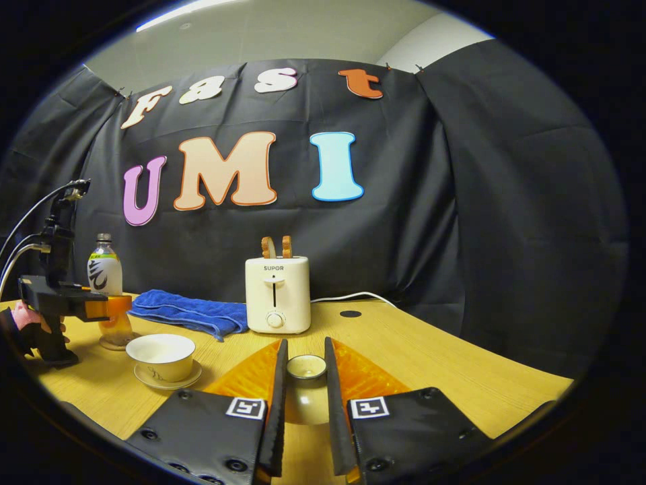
Estimate depth: the spot at (416, 237).
(1) 66.7 cm (2) 31.5 cm
1
Depth reading at the teacup lid seen at (307, 367)?
(1) 25.8 cm (2) 11.8 cm (3) 56.2 cm
2
please estimate depth for the spot at (229, 347)
(1) 33.4 cm (2) 18.5 cm
1
what is distance of the spot at (270, 285) to the camera
(1) 27.4 cm (2) 41.1 cm (3) 18.2 cm
2
camera-to-spot at (203, 263) minus camera-to-spot at (317, 327)?
(1) 22.2 cm (2) 36.8 cm
1
Farther one, the spot at (334, 102) or the spot at (458, 257)?
(1) the spot at (458, 257) (2) the spot at (334, 102)
2
